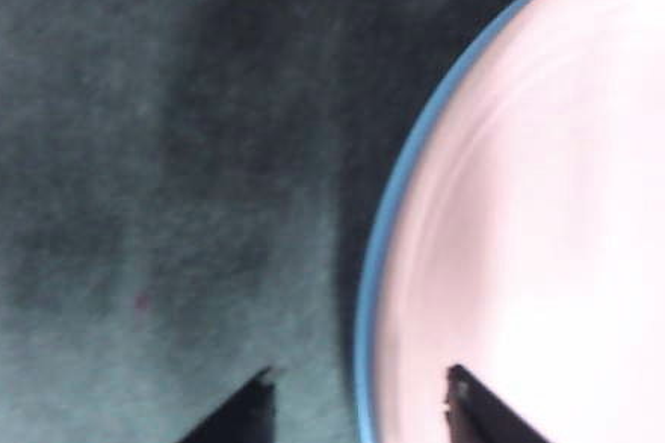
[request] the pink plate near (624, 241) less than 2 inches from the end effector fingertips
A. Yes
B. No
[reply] B.
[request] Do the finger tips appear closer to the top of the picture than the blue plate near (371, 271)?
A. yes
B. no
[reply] B.
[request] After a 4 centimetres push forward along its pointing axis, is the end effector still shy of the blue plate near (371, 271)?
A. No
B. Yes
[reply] A.
